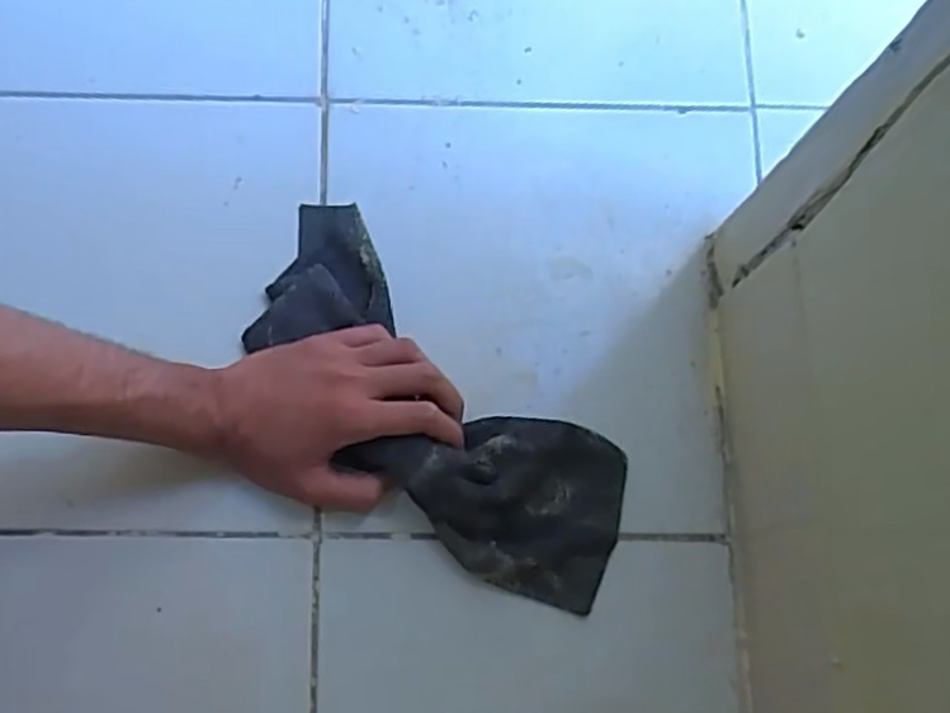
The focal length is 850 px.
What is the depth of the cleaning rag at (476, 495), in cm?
52.3
